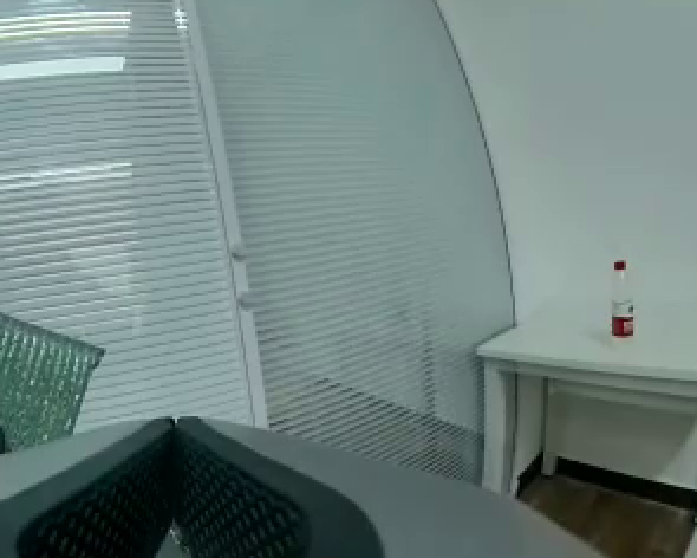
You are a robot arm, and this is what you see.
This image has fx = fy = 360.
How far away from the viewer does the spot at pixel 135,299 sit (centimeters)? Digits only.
60.2

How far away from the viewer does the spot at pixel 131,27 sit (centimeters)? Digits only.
59.0

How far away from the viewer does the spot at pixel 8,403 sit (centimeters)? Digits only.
10.8

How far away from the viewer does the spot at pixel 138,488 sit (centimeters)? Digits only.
7.7

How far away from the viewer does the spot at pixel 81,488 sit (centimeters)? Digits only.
5.4

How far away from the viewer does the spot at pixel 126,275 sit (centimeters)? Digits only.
59.0

